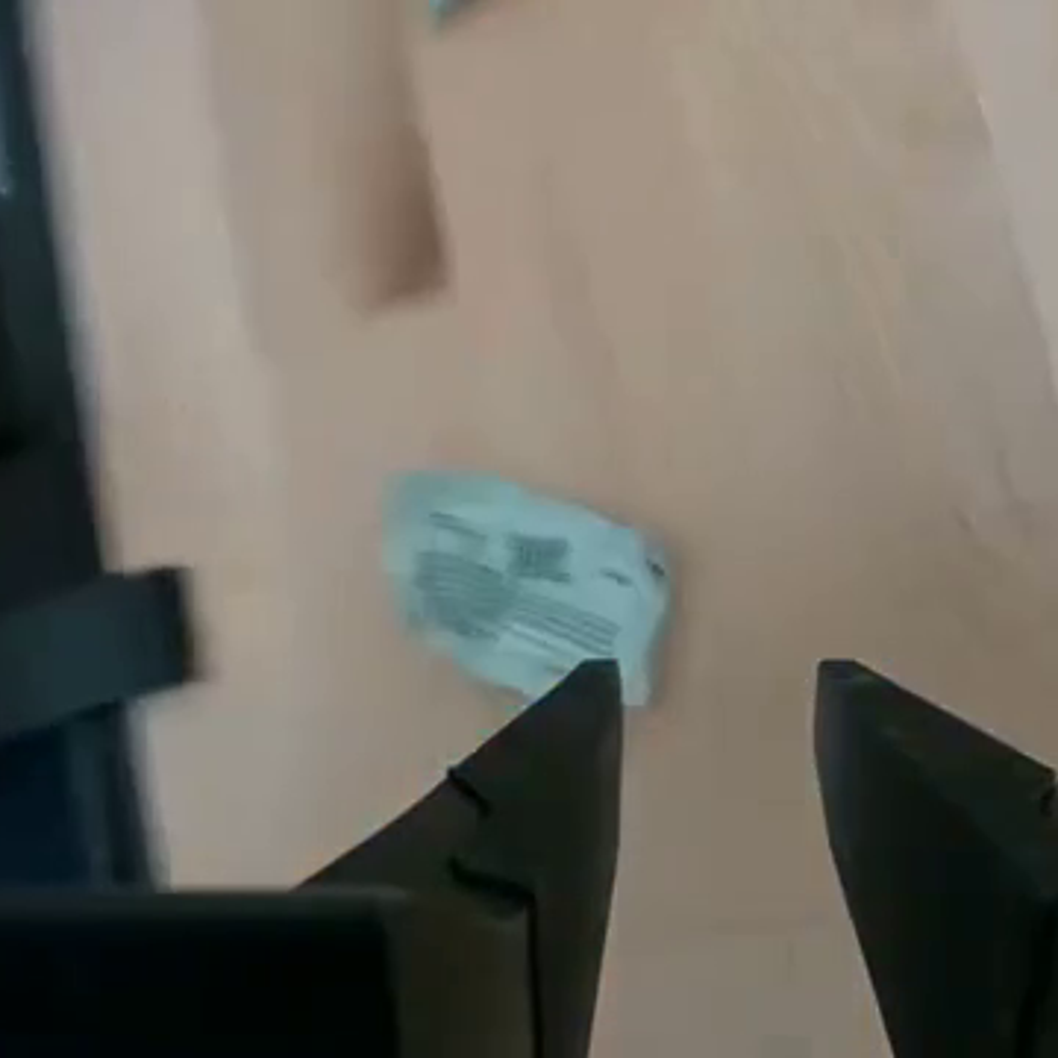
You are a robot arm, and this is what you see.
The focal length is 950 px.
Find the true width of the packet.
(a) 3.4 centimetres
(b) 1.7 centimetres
a
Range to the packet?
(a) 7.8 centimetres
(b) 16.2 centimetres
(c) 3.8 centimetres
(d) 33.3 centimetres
b
